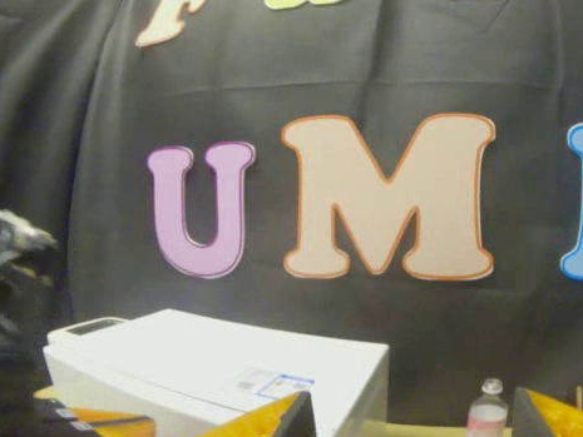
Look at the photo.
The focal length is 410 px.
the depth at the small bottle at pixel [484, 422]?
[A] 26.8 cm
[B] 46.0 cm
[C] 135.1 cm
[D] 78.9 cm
[B]
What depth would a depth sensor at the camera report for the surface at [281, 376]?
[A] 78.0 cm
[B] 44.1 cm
[B]
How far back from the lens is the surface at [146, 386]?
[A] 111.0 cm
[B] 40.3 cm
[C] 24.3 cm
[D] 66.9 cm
[B]
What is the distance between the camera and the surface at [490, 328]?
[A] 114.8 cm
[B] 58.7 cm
[B]
